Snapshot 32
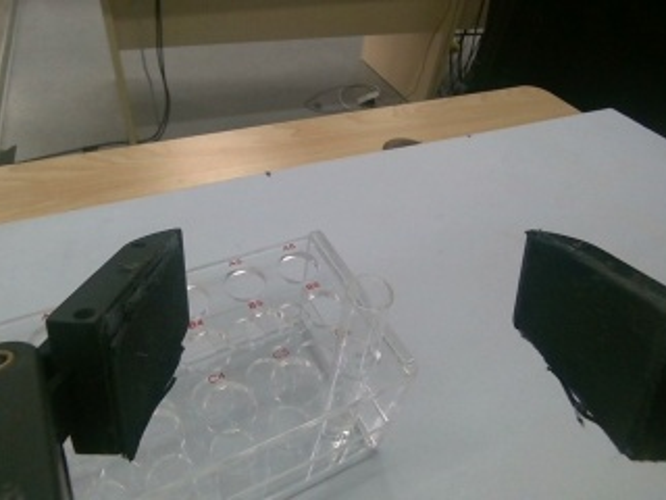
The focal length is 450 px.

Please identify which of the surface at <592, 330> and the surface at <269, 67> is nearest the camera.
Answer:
The surface at <592, 330>.
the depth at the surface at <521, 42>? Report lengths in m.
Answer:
1.28 m.
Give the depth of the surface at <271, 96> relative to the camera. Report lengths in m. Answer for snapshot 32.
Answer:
1.89 m.
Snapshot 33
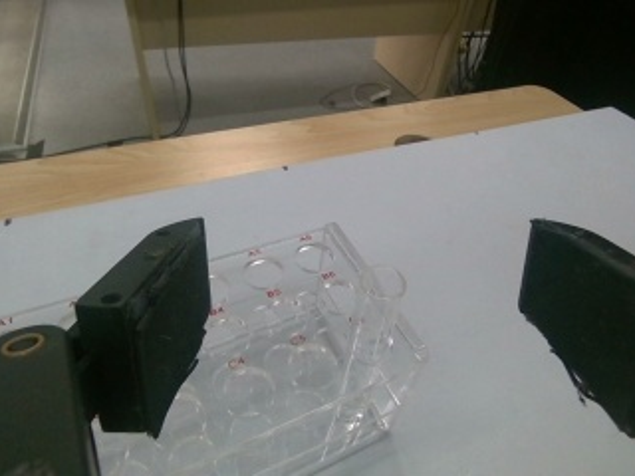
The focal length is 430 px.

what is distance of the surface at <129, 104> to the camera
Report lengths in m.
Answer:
1.77 m.
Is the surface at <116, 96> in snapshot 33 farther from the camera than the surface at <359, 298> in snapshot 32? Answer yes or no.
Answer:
Yes.
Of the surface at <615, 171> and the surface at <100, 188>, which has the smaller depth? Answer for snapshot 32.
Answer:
The surface at <100, 188>.
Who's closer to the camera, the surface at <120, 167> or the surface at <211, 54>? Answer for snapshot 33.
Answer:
The surface at <120, 167>.
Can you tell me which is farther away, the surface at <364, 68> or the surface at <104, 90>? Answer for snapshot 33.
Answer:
The surface at <364, 68>.
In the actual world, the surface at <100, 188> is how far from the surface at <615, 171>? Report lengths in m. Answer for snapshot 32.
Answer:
0.44 m.
